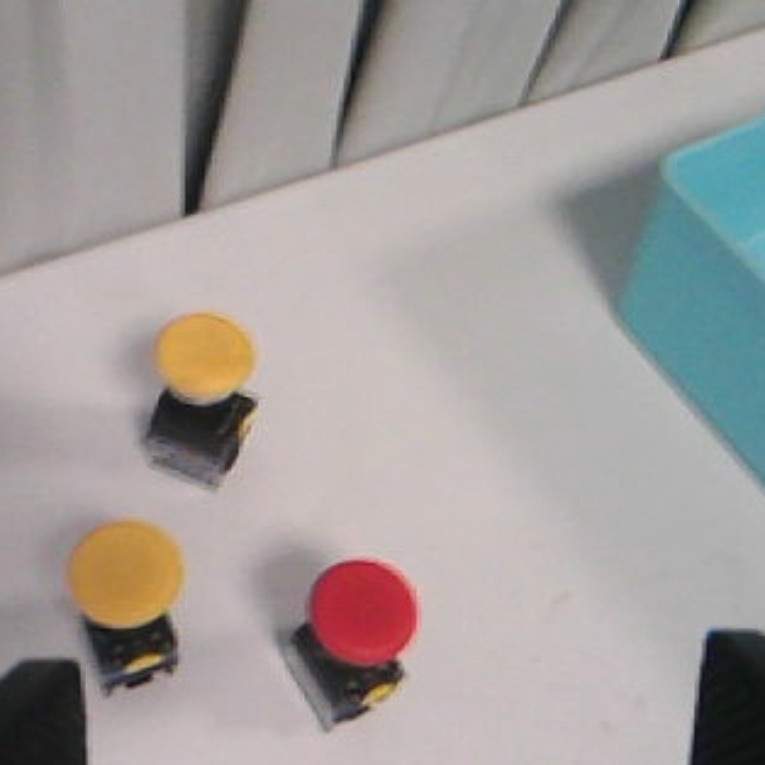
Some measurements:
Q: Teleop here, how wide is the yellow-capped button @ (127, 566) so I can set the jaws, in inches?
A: 1.5 in
